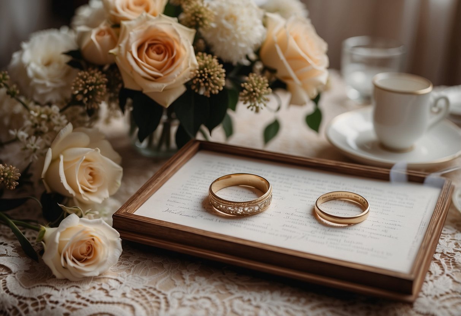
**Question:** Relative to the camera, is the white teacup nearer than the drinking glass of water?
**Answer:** Yes

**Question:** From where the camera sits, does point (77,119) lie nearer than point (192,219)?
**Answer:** No

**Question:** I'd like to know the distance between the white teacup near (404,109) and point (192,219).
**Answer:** 179 millimeters

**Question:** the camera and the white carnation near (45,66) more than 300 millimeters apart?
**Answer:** Yes

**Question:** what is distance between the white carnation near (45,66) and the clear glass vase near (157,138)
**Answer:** 98 millimeters

